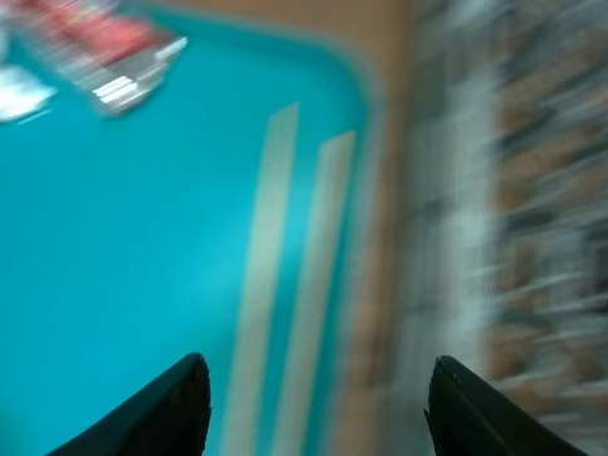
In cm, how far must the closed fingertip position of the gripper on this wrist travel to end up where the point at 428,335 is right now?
12.1

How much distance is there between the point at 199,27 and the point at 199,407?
25.3cm

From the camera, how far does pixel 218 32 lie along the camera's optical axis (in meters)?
0.272

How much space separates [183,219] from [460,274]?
0.172m

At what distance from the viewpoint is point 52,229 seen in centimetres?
26.2

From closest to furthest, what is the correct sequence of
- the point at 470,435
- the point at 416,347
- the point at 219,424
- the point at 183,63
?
the point at 470,435, the point at 416,347, the point at 219,424, the point at 183,63

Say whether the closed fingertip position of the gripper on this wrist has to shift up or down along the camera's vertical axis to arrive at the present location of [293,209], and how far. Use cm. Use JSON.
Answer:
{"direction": "up", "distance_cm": 4.7}

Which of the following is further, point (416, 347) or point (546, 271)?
point (546, 271)

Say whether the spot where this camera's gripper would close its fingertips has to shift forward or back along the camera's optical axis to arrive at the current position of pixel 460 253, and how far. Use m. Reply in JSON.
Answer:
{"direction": "forward", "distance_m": 0.140}

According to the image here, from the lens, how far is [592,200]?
0.853 ft

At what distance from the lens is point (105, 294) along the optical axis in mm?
259

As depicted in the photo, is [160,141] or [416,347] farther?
[160,141]

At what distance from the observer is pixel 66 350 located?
9.98 inches

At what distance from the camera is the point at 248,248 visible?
0.874 feet

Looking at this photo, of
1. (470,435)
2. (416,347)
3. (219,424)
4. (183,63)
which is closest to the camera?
(470,435)

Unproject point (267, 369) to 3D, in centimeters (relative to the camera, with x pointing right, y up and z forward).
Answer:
(-2.2, -8.8, 25.8)

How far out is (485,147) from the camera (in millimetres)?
268

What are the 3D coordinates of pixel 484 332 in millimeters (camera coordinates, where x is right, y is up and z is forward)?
(117, -68, 262)

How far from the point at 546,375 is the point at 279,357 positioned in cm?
17.2

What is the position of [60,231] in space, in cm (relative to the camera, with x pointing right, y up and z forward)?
(-15.3, -0.2, 26.2)

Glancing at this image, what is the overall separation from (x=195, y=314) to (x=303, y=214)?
0.305 ft

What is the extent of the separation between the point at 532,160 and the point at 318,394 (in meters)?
0.208

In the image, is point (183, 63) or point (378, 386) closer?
point (378, 386)

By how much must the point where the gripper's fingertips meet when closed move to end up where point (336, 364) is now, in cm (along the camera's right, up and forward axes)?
(1.8, -5.1, 16.4)

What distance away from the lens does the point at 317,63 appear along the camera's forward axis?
0.910 feet

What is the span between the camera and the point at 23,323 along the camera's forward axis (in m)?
0.254
